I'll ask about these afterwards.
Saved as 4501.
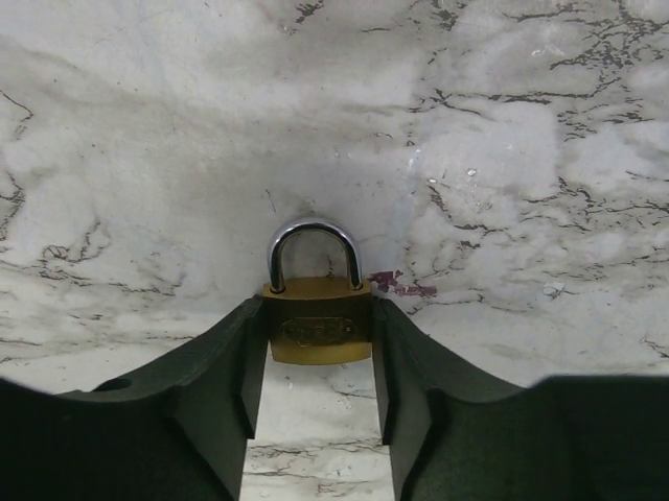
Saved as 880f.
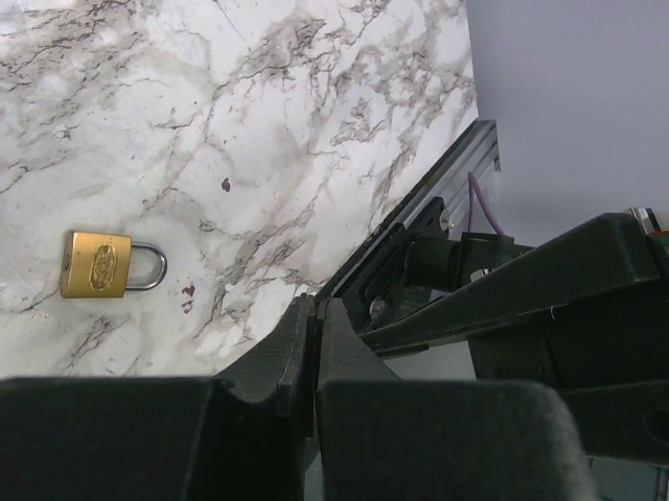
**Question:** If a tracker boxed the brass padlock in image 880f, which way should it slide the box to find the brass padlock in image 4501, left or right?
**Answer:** right

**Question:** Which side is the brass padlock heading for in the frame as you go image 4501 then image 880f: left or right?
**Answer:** left

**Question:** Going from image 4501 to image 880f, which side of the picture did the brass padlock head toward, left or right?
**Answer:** left

